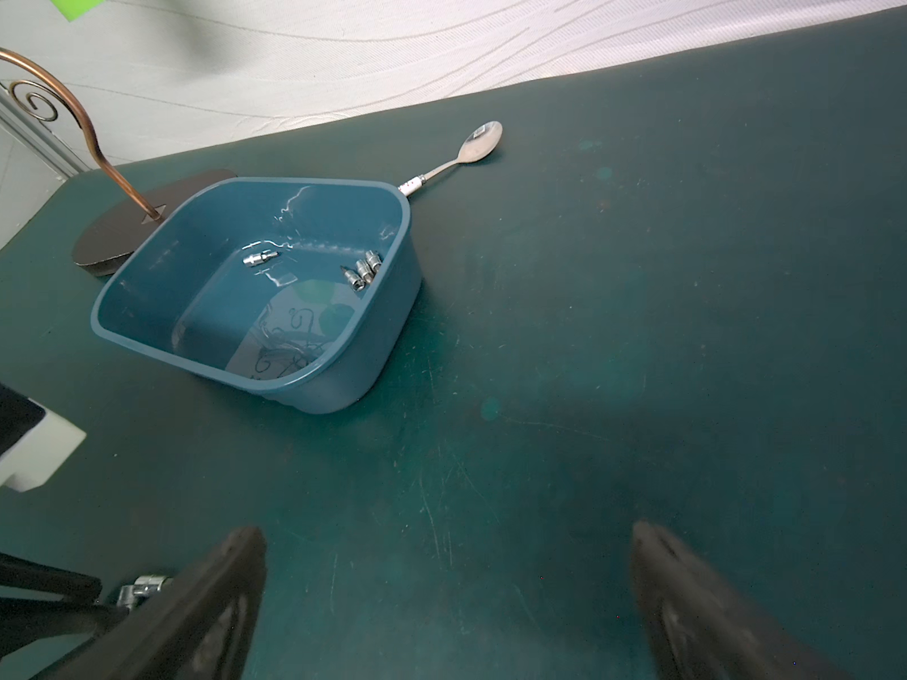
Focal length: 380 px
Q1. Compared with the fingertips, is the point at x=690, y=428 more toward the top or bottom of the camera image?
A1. top

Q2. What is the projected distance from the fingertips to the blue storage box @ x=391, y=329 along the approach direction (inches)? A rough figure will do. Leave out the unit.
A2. 7

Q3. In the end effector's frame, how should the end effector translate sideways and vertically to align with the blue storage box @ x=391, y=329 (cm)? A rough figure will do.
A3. 3 left and 3 down

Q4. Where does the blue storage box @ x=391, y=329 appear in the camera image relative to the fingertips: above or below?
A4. above

